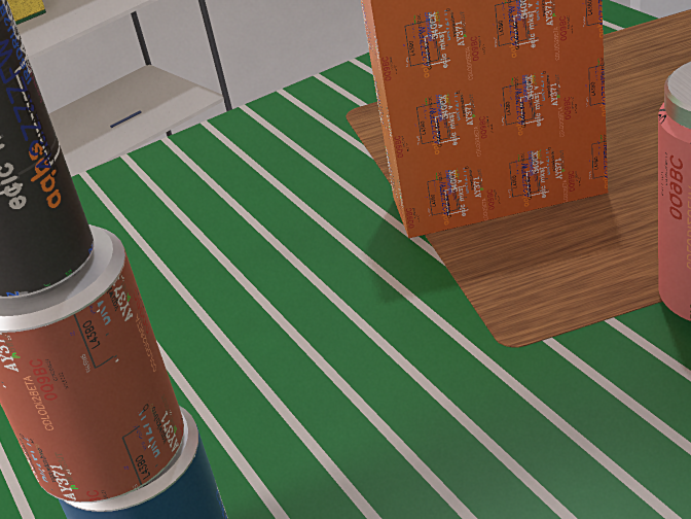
* **camera range to point [75, 350]:** 44.1 cm
* **camera depth of the can at [80, 378]:** 44.9 cm
* **point [415, 90] distance from lens:** 74.6 cm
